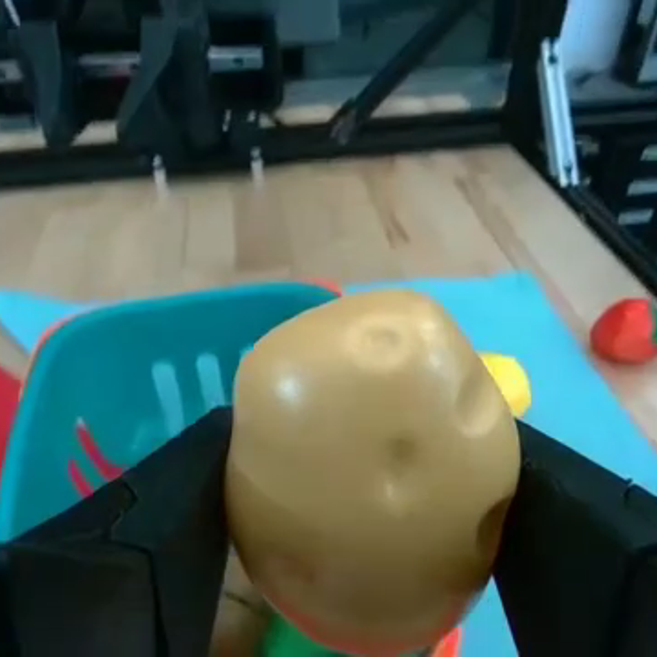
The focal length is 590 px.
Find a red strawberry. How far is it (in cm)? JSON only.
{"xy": [632, 327], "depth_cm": 38.6}
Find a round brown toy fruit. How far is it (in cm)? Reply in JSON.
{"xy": [373, 471], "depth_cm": 7.2}
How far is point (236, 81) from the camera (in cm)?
35.7
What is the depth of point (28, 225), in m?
0.58
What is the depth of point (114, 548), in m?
0.06
